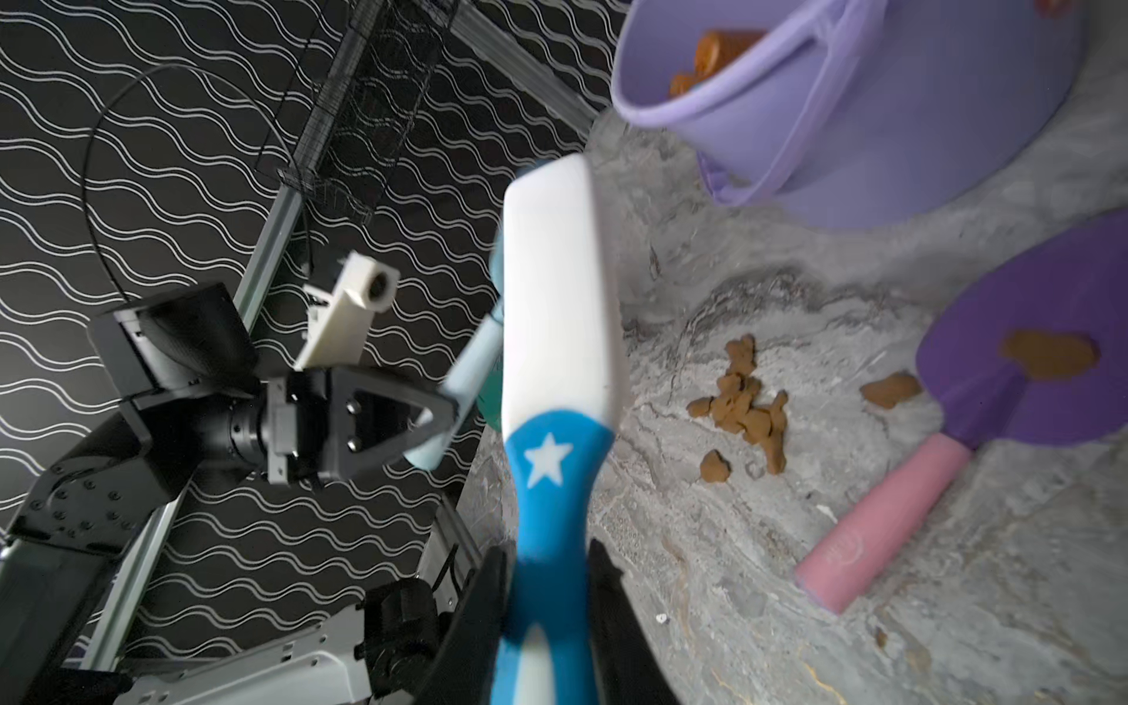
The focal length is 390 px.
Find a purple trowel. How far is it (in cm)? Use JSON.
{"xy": [989, 395], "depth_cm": 19.9}
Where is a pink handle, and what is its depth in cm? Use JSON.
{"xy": [855, 551], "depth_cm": 20.0}
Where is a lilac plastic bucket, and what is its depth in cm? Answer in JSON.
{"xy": [883, 101], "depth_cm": 18.2}
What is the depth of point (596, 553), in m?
0.09
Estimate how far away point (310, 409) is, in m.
0.23
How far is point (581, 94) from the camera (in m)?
0.74
